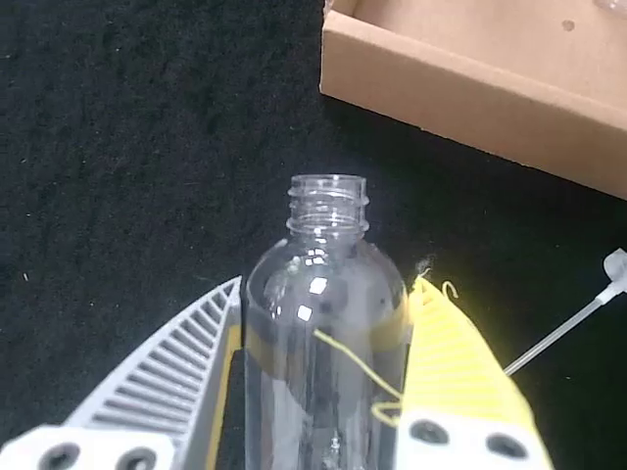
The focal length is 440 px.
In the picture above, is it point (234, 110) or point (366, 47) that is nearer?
point (366, 47)

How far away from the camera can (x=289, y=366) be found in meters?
0.101

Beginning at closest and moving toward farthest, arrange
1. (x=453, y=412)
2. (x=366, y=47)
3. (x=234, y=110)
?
(x=453, y=412) → (x=366, y=47) → (x=234, y=110)

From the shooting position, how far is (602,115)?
15.0 cm

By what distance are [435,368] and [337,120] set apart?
143 millimetres

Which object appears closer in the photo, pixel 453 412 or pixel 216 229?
pixel 453 412

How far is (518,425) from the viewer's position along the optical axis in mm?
76

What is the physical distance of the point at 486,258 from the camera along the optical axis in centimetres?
19.6

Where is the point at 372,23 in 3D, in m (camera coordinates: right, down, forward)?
(0.035, -0.101, 0.219)

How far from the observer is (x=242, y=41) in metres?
0.220

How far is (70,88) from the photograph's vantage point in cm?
21.8

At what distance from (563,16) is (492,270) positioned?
0.430 ft

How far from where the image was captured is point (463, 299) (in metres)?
0.193

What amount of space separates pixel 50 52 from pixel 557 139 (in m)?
0.236

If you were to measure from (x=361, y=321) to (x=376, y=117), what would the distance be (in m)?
0.133

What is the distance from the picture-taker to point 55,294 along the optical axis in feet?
0.651

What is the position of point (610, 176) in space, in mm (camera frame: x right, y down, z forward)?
(127, -21, 184)

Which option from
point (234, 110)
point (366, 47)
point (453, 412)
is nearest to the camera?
point (453, 412)

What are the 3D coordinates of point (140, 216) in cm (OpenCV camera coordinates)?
(-7.4, -0.5, 20.4)

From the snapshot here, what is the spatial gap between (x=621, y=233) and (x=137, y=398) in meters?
0.209

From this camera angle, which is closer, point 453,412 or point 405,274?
point 453,412

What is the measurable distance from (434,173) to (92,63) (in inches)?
6.85

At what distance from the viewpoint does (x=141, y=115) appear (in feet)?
0.702
